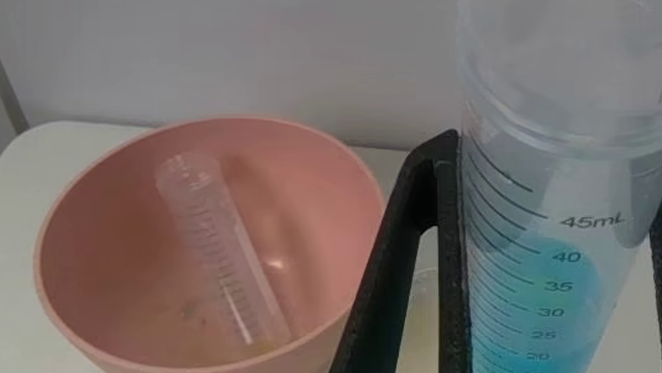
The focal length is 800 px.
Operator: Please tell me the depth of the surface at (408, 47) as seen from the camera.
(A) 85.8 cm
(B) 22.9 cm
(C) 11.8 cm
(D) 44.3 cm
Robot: (D)
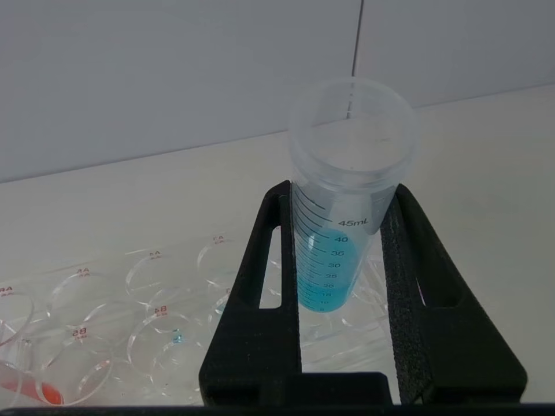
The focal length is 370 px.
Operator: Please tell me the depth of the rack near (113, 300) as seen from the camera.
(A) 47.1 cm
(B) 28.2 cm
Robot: (B)
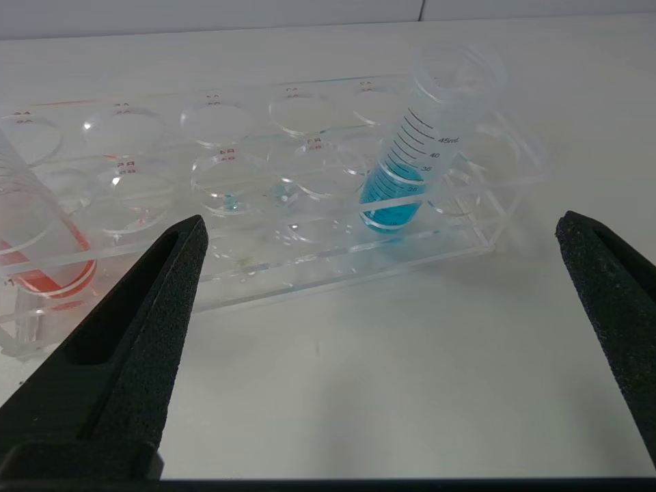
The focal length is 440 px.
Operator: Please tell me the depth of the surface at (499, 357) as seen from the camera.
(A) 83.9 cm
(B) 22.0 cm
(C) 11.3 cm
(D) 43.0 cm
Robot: (B)
